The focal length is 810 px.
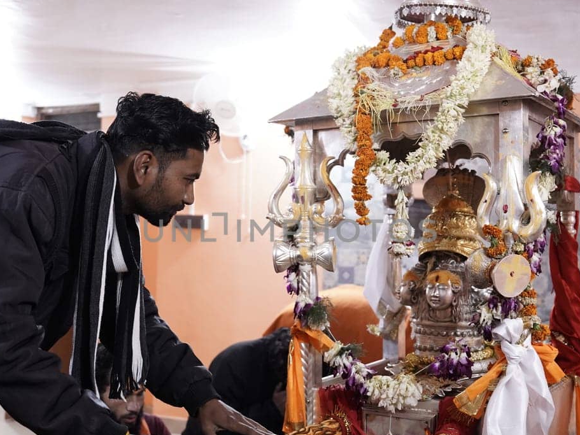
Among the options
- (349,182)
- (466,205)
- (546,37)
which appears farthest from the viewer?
(349,182)

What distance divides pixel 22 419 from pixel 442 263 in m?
2.39

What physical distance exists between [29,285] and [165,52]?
193 inches

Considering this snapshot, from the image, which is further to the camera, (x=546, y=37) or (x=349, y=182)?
(x=349, y=182)

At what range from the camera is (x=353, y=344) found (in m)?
3.22

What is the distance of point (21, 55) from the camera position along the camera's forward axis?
6.83 meters

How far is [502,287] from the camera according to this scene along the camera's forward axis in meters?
2.82

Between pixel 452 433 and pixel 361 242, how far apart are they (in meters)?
4.63

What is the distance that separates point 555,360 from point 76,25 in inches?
158

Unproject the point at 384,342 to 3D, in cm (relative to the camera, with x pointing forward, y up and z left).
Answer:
(566, -88, -67)

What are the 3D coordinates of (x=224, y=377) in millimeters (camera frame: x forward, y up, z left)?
(4601, -918, 375)

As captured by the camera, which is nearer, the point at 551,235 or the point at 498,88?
the point at 498,88

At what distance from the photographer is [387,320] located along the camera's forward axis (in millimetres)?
4171

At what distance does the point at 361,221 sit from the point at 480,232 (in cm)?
50

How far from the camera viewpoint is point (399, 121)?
319 cm

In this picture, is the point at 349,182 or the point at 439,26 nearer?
the point at 439,26

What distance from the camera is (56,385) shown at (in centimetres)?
186

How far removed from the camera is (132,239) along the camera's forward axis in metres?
2.33

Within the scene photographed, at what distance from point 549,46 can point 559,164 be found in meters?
3.13

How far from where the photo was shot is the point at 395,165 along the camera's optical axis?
3184mm

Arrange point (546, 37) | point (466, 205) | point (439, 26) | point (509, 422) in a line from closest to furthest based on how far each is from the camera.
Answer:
point (509, 422)
point (439, 26)
point (466, 205)
point (546, 37)

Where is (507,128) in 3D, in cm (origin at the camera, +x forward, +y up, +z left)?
(297, 32, -80)

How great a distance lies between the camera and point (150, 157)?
7.32ft
